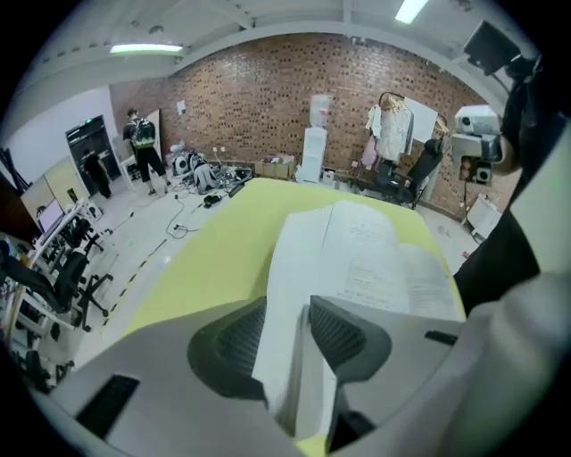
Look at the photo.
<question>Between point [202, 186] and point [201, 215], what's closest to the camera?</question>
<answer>Point [201, 215]</answer>
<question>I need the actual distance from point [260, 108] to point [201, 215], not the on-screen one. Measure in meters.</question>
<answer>2.09 m</answer>
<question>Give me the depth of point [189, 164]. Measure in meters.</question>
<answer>2.65 m</answer>
